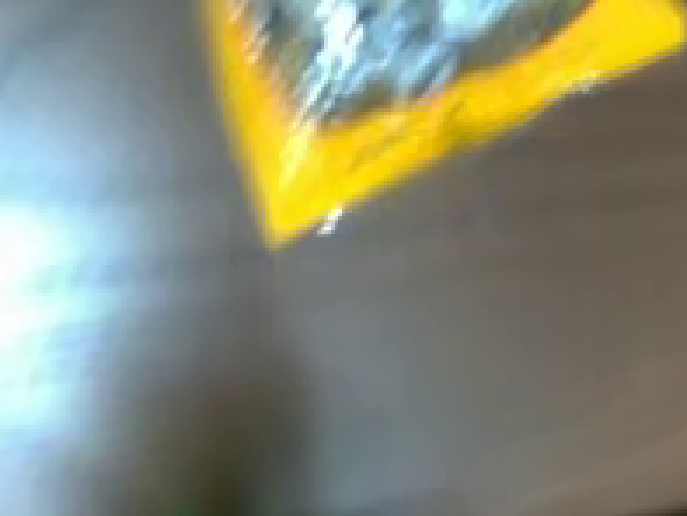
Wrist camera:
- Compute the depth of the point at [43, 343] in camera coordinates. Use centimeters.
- It's about 29.5 centimeters away.
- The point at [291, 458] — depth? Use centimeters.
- The depth is 32.6 centimeters.
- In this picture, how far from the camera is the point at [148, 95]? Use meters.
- It's about 0.268 meters away.
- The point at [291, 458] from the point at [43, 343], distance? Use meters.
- ~0.078 meters
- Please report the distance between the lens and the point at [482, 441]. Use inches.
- Depth: 13.2 inches.
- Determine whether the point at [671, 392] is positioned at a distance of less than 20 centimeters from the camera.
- no
